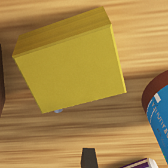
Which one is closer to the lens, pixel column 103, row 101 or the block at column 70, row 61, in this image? The block at column 70, row 61
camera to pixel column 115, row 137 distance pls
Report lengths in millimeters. About 229 millimeters
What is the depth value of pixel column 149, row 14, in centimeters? About 16 centimeters
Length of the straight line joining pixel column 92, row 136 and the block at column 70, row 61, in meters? About 0.11 meters
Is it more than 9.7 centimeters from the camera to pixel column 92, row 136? Yes
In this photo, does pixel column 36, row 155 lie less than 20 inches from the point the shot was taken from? Yes
